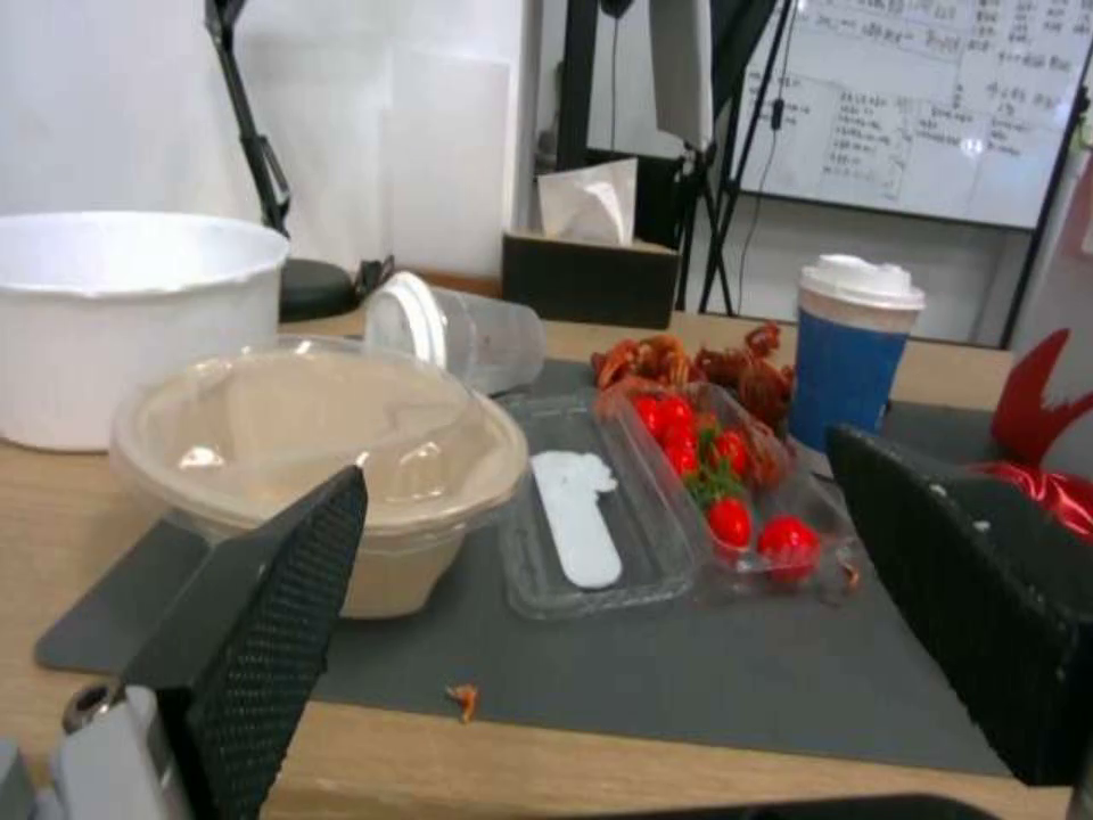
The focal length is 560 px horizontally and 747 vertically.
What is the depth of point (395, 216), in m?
0.758
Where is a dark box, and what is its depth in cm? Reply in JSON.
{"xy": [570, 280], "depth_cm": 69.9}
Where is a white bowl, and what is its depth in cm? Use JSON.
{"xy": [115, 300], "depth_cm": 33.0}
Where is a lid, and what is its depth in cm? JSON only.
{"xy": [229, 440], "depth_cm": 29.1}
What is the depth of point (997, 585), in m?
0.073
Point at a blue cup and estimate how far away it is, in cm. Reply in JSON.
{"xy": [860, 311], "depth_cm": 38.1}
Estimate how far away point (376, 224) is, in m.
0.800
